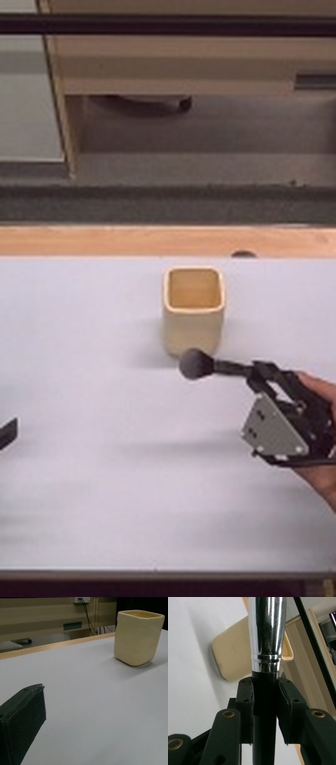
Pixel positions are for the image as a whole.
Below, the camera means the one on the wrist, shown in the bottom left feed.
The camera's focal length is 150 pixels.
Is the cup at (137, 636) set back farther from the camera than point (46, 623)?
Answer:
nope
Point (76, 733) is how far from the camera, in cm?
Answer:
19.8 centimetres
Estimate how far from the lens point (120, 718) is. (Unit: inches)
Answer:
8.6 inches
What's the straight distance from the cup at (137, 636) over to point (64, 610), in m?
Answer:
1.315 metres
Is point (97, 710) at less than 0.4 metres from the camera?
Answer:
yep
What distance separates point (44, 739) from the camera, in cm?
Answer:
19.2 centimetres
